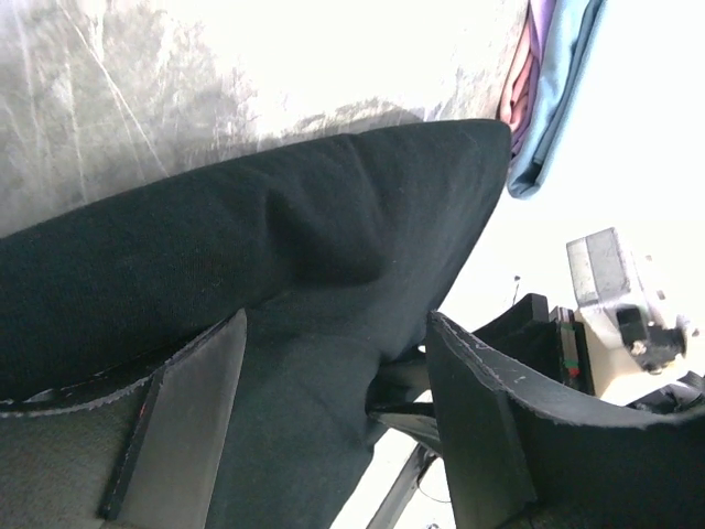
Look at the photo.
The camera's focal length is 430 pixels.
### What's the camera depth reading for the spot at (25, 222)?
I'd estimate 3.9 inches.

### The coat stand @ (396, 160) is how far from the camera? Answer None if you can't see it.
None

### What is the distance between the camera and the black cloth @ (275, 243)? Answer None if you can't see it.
Somewhere near 5.6 inches.

